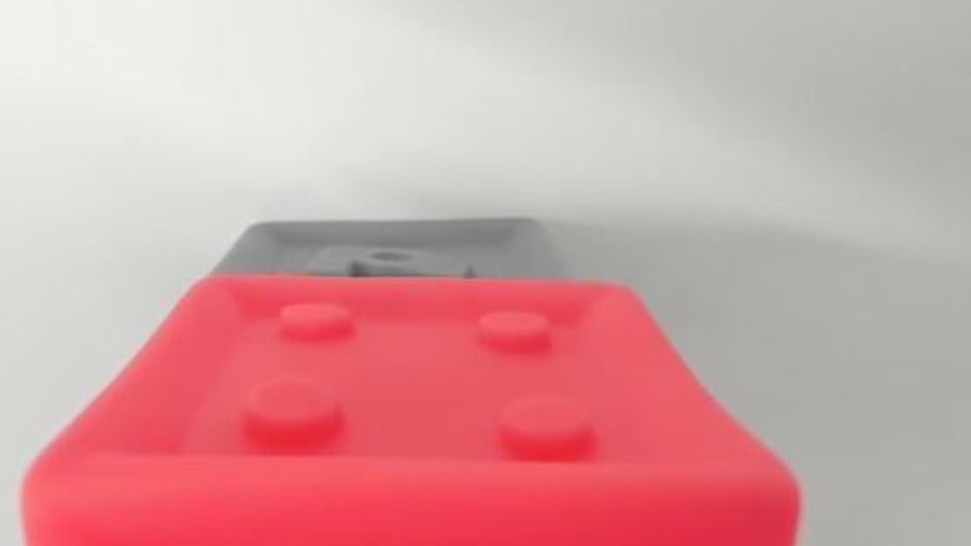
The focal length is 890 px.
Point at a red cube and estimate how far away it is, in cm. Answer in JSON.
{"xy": [369, 499], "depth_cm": 6.4}
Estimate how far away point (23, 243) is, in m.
0.168
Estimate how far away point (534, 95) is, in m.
0.160
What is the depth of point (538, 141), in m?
0.162
